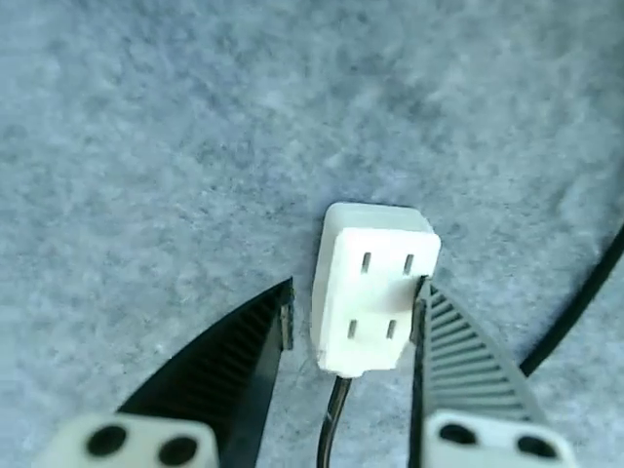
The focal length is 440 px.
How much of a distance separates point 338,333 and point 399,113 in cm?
6.4

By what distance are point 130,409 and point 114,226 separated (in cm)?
7.0

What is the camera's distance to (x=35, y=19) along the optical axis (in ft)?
0.361

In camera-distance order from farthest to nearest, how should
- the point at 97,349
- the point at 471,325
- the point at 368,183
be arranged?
the point at 97,349 > the point at 368,183 > the point at 471,325

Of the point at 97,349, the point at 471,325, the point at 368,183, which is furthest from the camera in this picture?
the point at 97,349

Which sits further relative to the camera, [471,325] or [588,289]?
[588,289]

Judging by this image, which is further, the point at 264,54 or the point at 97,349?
the point at 97,349

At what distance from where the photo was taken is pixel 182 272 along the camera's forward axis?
0.466ft

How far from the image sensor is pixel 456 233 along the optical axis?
134mm

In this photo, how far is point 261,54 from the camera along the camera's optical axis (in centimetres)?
11.2

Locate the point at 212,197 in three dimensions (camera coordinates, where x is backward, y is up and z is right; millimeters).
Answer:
(-130, 11, -29)

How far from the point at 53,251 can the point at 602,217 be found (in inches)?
6.62

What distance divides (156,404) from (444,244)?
0.301 ft

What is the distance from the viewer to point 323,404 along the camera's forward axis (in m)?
0.166

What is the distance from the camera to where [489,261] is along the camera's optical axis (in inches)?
5.42

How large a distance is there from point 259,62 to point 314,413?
127 millimetres

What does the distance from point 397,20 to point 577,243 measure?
8.5 cm

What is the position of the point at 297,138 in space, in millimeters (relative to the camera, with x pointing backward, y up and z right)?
(-122, 26, -4)

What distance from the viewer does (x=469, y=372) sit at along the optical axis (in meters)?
0.091

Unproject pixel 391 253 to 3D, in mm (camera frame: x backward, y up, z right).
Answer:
(-119, -6, 22)

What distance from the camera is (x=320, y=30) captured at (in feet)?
0.360

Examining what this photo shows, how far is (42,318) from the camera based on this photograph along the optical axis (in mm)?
152
